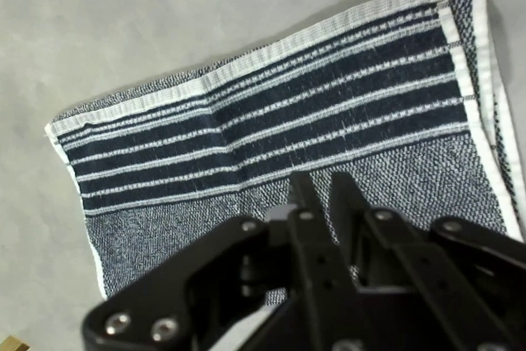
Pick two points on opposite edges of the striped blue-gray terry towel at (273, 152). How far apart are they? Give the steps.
Physical size ≈ 43.0 cm
Endpoints: (79, 192), (507, 104)
Size in pixels = sqrt((507 - 79)^2 + (192 - 104)^2) = 437 px
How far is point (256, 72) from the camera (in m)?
0.355
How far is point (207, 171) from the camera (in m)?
0.399
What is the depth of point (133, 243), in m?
0.465
